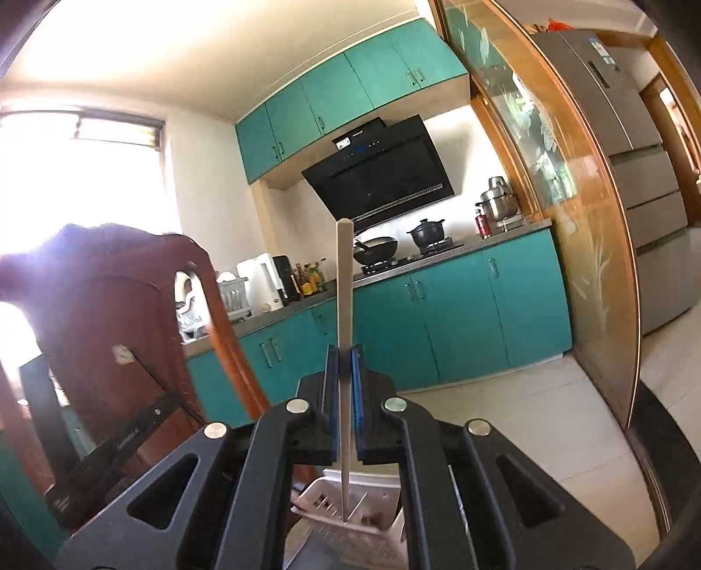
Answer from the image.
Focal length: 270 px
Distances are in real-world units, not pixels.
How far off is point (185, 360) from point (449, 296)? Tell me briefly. About 1.34 meters apart.
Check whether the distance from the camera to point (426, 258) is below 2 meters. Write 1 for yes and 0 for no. 1
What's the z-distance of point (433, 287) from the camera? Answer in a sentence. The camera is 1.43 meters from point (433, 287).
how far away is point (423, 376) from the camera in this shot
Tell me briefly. Looks like 1.54 meters.
